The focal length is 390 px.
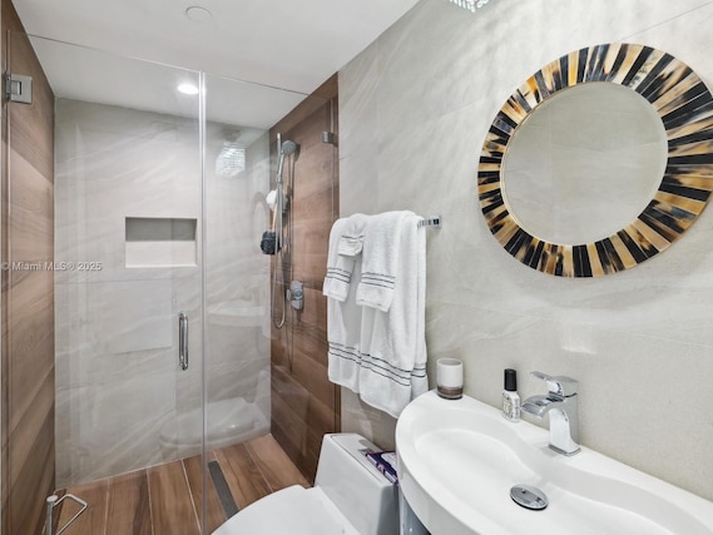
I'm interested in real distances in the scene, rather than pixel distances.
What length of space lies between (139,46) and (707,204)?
2190 mm

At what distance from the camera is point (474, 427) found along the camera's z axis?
118 cm

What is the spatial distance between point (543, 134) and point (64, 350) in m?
2.12

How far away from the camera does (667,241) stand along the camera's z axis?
0.85 meters

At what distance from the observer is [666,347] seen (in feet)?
2.82

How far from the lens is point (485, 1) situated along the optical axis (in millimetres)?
1160

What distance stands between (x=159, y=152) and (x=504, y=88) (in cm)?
152

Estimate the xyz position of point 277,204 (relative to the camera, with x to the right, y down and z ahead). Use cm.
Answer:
(-42, -33, 201)

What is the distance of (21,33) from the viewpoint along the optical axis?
58.6 inches

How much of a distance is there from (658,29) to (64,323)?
232 centimetres

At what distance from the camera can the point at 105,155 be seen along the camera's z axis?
67.4 inches

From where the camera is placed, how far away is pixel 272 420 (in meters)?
2.12

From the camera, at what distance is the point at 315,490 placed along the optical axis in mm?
1621

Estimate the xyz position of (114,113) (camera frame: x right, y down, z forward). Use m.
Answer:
(-1.10, -0.70, 1.71)

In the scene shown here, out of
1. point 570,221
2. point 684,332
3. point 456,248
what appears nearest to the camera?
point 684,332

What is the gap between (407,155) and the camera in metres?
1.57

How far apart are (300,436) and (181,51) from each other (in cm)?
208

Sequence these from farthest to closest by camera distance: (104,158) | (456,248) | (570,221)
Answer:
(104,158), (456,248), (570,221)

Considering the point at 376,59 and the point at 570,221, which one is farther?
the point at 376,59

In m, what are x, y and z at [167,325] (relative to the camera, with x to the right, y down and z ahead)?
(-0.95, 0.29, 1.89)

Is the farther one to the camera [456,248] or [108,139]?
[108,139]

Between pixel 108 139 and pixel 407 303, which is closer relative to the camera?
pixel 407 303

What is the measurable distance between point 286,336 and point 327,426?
53cm
